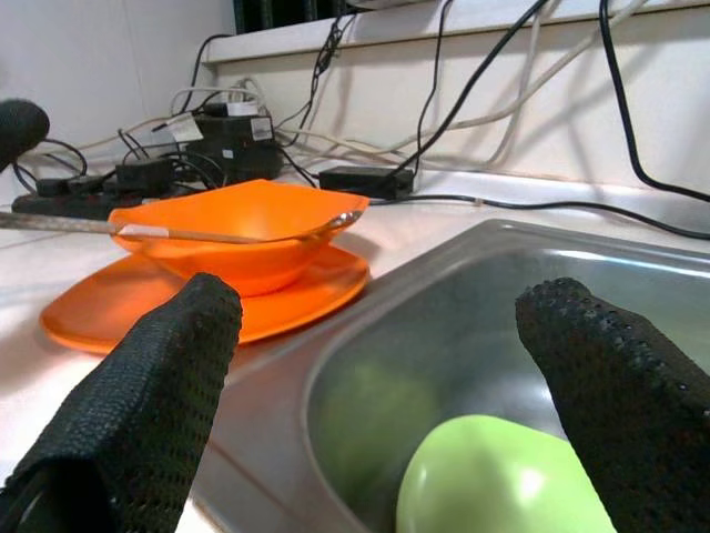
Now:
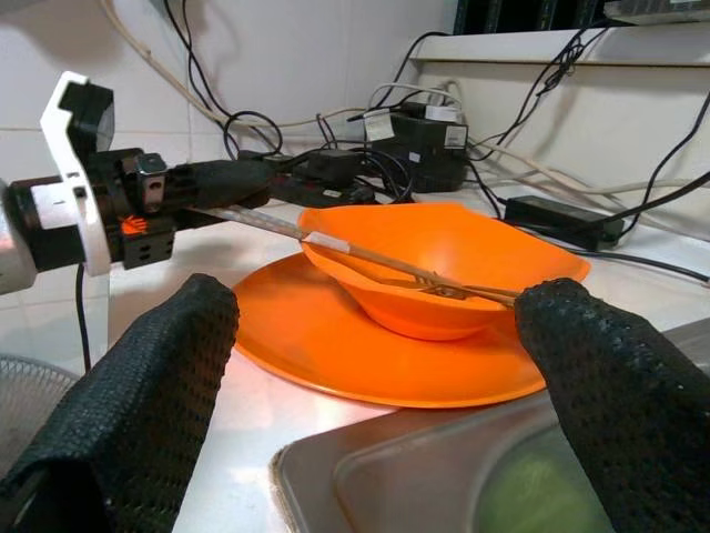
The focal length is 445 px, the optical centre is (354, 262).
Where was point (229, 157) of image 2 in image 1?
[26, 189]
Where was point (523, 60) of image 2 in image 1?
[300, 50]
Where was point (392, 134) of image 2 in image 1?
[200, 136]
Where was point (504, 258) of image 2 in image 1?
[309, 213]
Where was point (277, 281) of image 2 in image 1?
[104, 285]
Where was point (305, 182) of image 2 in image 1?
[120, 197]
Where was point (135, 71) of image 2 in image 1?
out of view
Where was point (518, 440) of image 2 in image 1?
[339, 342]
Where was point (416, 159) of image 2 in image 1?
[230, 155]
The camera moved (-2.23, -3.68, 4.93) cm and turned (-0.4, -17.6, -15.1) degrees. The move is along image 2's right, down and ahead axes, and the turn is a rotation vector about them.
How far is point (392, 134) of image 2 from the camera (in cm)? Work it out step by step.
In image 1: (200, 136)
Lens distortion: small
Without the rotation = (200, 136) rotated by (0.4, 17.6, 15.1) degrees = (377, 122)
Parallax in x = 377 - 392 = -15 px
Pixels from centre = 377 - 354 = 23 px
Depth = (focal length * move right - pixels from centre * move ahead) / parallax = (445 * (-2.23) - 23 * 4.93) / (-15) = (-992.35 - 113.39) / (-15) = -1105.74 / (-15) = 73.7 cm
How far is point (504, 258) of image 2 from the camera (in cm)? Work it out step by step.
In image 1: (309, 213)
Lens distortion: small
Without the rotation = (309, 213) rotated by (0.4, 17.6, 15.1) degrees = (461, 217)
Parallax in x = 461 - 504 = -43 px
Pixels from centre = 461 - 354 = 107 px
Depth = (focal length * move right - pixels from centre * move ahead) / parallax = (445 * (-2.23) - 107 * 4.93) / (-43) = (-992.35 - 527.51) / (-43) = -1519.86 / (-43) = 35.3 cm
